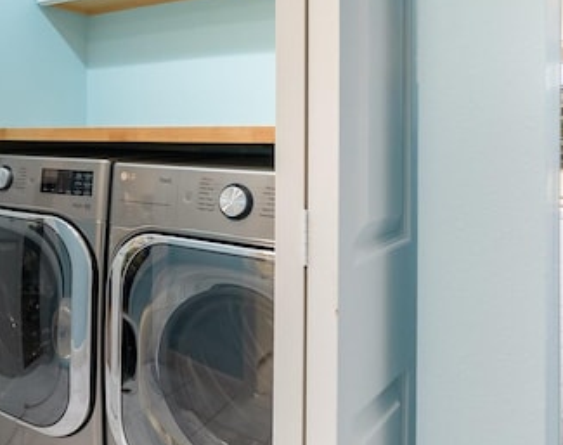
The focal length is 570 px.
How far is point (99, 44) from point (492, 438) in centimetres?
229

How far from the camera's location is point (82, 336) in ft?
5.00

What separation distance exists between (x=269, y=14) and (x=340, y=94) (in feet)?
5.03

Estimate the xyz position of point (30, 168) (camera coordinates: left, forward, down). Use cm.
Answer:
(75, 164, -16)

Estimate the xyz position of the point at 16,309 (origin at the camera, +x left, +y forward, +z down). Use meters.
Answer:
(0.80, 1.71, 0.26)

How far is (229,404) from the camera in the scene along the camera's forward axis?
53.3 inches

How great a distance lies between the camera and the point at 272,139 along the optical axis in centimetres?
125

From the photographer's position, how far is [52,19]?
2.44m

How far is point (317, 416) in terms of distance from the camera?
2.69 ft

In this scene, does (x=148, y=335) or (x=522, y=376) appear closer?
(x=522, y=376)

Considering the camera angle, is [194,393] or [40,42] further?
[40,42]

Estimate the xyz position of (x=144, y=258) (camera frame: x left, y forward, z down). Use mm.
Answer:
(340, 1413, 86)

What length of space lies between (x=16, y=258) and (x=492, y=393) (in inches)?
52.2

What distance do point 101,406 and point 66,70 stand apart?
1636mm

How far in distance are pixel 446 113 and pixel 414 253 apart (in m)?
0.25

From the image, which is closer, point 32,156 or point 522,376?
point 522,376

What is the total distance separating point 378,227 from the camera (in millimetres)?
925

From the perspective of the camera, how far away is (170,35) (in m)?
2.38

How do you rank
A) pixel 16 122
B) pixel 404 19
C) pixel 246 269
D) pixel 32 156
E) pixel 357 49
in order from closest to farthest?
pixel 357 49 < pixel 404 19 < pixel 246 269 < pixel 32 156 < pixel 16 122

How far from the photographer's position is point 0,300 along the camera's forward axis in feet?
5.73

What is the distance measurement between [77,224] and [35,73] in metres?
1.22

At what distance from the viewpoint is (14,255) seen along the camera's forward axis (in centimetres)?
170

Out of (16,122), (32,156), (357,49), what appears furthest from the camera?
(16,122)
